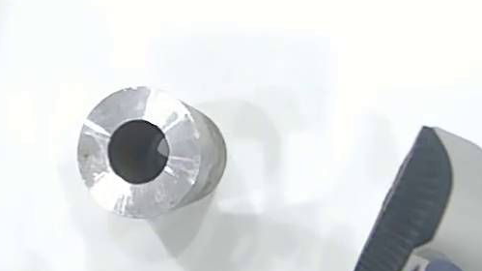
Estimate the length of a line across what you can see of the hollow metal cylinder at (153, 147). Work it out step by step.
Physical size ≈ 3.6 cm
Endpoints: (120, 215), (177, 100)
Size in pixels = √((177 - 120)² + (215 - 100)²) = 128 px
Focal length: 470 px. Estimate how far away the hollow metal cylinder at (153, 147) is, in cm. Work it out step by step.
Depth = focal length × physical size / size in pixels = 470 × 3.6 / 128 = 13.2 cm
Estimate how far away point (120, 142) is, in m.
0.14
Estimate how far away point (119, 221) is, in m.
0.18
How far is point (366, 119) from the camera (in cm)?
16.2
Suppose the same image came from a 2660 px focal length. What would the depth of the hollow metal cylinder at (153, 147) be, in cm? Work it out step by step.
Depth = focal length × physical size / size in pixels = 2660 × 3.6 / 128 = 74.8 cm
